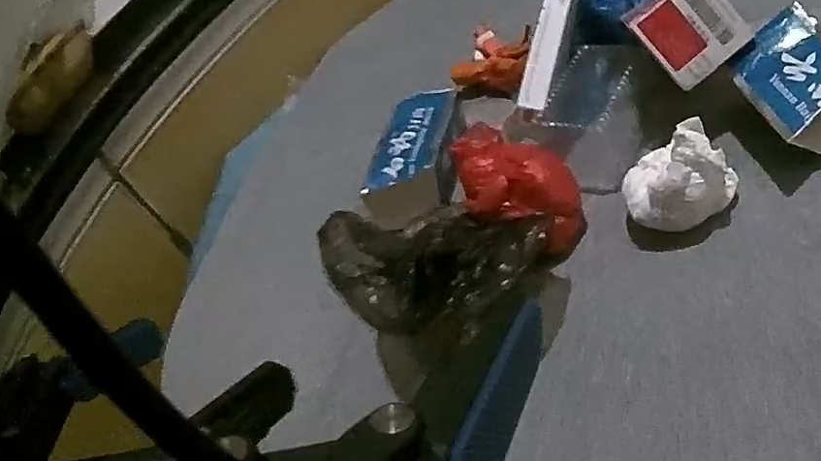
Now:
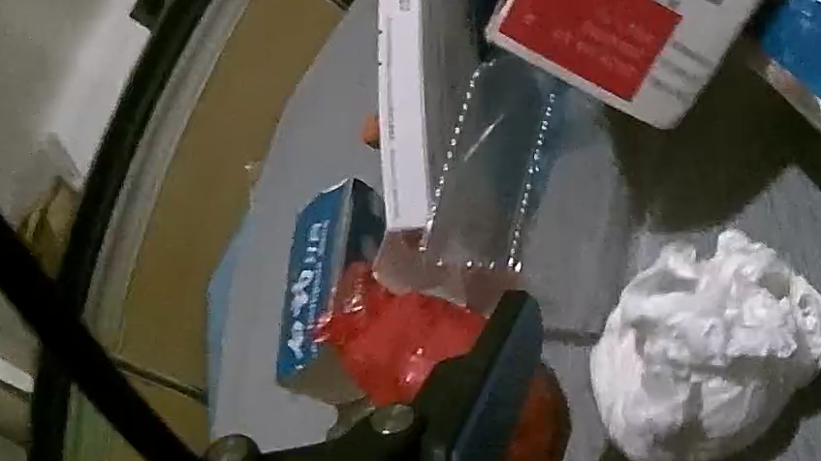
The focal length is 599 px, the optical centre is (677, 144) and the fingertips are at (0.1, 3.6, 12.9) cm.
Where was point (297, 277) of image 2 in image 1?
[397, 135]
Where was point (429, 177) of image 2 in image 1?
[549, 88]
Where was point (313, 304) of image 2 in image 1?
[416, 149]
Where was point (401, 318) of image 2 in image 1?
[515, 147]
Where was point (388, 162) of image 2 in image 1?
[528, 74]
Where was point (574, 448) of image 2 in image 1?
[585, 241]
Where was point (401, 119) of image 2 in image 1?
[544, 56]
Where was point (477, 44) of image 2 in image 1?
[587, 33]
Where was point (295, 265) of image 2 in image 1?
[394, 129]
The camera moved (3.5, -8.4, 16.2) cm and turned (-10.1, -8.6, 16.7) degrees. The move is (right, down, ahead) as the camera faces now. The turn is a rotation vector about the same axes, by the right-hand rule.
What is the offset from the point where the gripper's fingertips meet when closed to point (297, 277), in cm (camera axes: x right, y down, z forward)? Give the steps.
In image 1: (397, 135)
Lens distortion: too large to triangulate
Depth by eye ≈ 21.8 cm
Right of the camera ≈ -16.6 cm
Down from the camera ≈ 5.8 cm
From the fingertips = (right, down, depth) - fingertips = (-16.6, 5.8, 21.8) - (0.1, 3.6, 12.9) = (-16.7, 2.2, 8.9) cm
Between the fingers? no
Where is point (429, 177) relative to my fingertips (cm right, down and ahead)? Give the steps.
In image 1: (549, 88)
Lens distortion: small
Without the rotation = (549, 88) rotated by (10.1, 8.6, -16.7) degrees = (612, 9)
Parallax in x = 612 - 429 = 183 px
Pixels from centre = 612 - 677 = -65 px
Depth = (focal length × move right - pixels from centre × move ahead) / parallax = (599 × 3.5 - (-65) × 16.2) / 183 = (2096.5 - (-1053)) / 183 = 3149.5 / 183 = 17.2 cm
Right of the camera ≈ -7.6 cm
Down from the camera ≈ 1.0 cm
From the fingertips = (right, down, depth) - fingertips = (-7.6, 1.0, 17.2) - (0.1, 3.6, 12.9) = (-7.7, -2.6, 4.3) cm
Between the fingers? no
